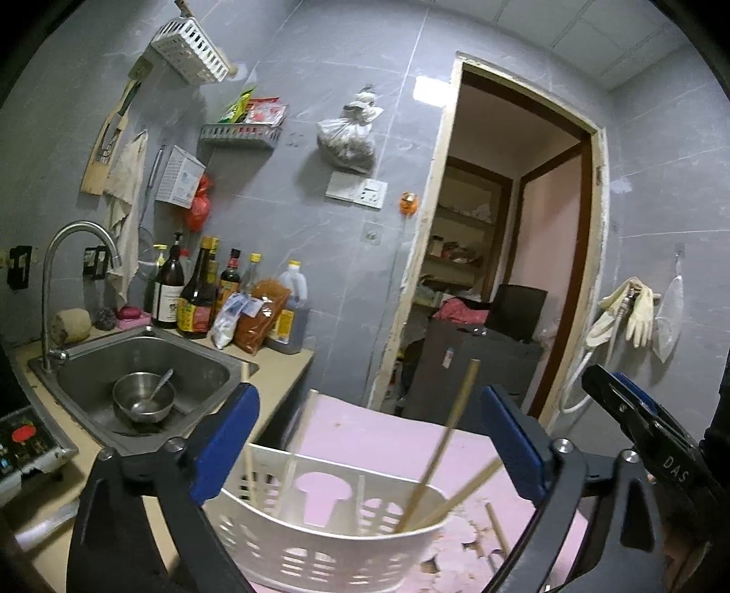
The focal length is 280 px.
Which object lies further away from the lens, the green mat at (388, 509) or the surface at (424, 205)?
Not visible
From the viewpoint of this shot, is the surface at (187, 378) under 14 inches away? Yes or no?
No
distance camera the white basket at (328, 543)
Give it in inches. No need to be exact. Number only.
5
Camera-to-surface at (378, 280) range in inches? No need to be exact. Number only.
33
